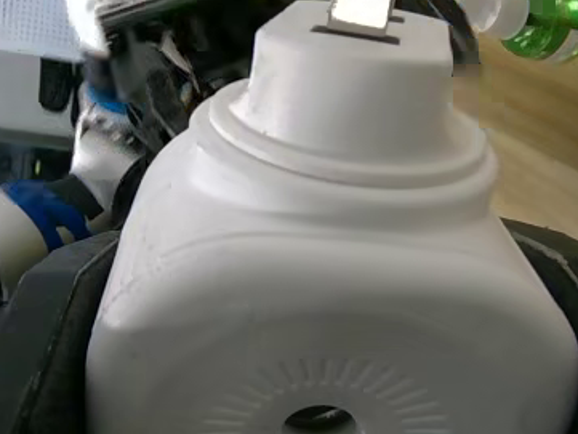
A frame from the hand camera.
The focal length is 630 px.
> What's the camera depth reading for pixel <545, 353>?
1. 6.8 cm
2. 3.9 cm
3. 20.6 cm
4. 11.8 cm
1. 6.8 cm
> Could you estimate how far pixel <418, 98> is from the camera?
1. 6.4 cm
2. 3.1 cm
1. 6.4 cm
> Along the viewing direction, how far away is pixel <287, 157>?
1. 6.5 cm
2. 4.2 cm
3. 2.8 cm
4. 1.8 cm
1. 6.5 cm
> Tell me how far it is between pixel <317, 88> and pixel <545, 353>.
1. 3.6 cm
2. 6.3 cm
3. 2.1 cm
1. 3.6 cm
